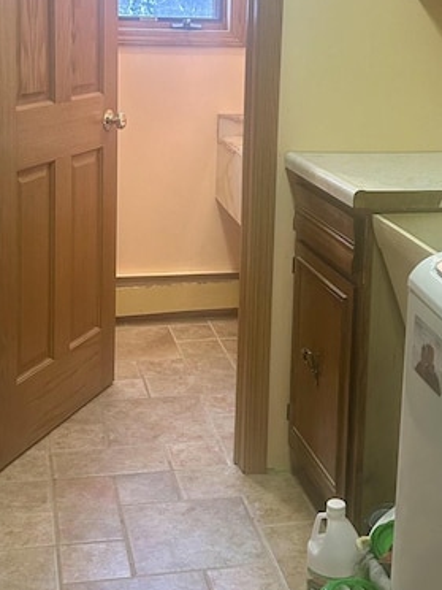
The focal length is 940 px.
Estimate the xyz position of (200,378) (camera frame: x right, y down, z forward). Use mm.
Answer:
(-73, 294, 3517)

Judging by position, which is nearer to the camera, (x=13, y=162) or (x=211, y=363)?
(x=13, y=162)

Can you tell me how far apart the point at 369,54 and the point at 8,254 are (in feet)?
3.84

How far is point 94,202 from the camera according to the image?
3081 millimetres

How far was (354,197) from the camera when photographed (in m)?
2.15

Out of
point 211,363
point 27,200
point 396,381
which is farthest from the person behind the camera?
point 211,363

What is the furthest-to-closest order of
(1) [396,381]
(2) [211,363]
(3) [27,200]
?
(2) [211,363], (3) [27,200], (1) [396,381]

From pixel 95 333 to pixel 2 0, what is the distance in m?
1.21

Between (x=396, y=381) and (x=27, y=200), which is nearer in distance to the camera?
(x=396, y=381)

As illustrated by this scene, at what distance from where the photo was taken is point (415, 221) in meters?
2.19

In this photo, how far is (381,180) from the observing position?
7.51 ft

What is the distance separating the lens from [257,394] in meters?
2.80

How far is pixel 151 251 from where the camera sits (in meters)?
4.03

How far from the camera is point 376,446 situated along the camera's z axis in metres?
2.32

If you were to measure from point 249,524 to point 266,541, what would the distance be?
9 centimetres

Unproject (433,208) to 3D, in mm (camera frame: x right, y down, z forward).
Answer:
(500, -203, 2189)

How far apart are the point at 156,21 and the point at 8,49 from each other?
1418mm

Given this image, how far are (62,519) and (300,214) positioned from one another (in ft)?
3.37

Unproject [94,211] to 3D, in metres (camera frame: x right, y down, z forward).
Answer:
(-0.42, -0.28, 3.09)

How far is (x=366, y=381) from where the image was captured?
2.27 metres

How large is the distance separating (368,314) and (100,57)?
1.33 meters

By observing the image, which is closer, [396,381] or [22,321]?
[396,381]

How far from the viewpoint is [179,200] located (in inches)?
157
